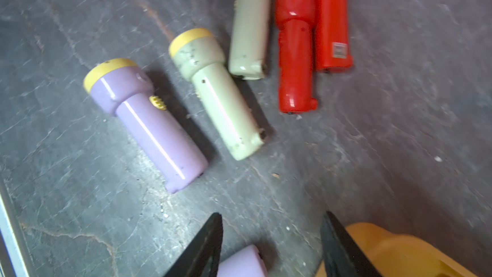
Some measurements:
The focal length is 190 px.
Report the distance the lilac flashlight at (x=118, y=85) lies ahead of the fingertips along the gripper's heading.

9 cm.

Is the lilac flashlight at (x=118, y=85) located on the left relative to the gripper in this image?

Yes.

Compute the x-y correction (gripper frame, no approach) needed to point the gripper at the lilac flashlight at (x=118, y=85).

Left 13 cm, up 4 cm.

